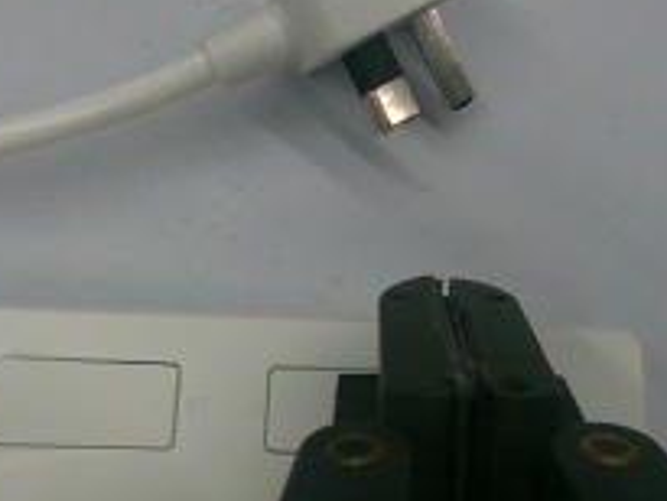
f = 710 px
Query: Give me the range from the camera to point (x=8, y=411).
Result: 4.5 in
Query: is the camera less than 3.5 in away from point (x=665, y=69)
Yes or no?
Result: No
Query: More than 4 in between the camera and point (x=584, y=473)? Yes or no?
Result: No
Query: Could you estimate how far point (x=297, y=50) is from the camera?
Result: 5.3 in
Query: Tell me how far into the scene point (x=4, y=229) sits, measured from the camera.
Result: 5.8 in
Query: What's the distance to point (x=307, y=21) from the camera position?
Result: 5.1 in
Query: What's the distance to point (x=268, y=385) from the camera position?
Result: 4.5 in
